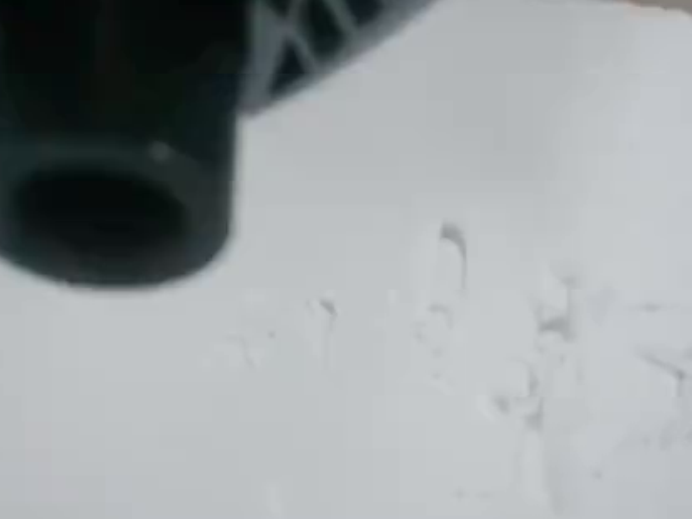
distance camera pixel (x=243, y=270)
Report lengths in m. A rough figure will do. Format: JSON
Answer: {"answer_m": 0.23}
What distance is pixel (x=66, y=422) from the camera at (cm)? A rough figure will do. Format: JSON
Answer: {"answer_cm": 23}
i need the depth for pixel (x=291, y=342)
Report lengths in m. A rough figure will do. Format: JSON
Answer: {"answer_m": 0.24}
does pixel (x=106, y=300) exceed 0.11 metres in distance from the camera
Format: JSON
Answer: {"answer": true}
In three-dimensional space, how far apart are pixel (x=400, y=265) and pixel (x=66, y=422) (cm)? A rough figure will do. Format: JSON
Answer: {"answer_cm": 12}
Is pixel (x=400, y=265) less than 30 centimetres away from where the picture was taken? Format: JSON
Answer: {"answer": true}
